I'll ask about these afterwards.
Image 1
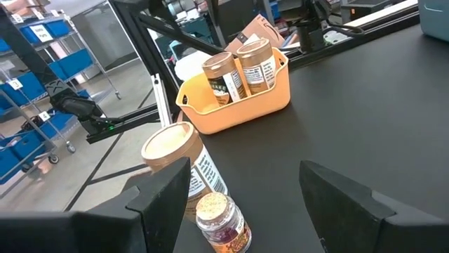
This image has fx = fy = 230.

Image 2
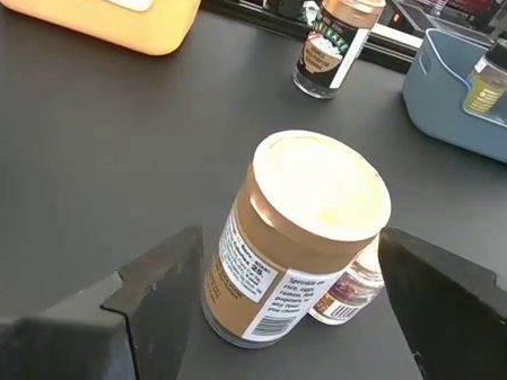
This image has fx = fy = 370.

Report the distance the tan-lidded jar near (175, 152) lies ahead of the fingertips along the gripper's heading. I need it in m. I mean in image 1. Around 0.091 m.
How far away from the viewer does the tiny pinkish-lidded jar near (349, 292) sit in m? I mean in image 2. Around 0.201 m.
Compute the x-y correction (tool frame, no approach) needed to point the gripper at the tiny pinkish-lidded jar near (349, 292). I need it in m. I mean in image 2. Right by 0.040 m and down by 0.074 m.
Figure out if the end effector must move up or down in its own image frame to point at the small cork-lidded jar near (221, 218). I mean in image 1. Down.
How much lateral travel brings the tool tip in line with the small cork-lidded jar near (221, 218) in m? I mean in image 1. Left by 0.014 m.
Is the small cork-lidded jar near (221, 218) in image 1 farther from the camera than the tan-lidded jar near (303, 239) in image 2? Yes.
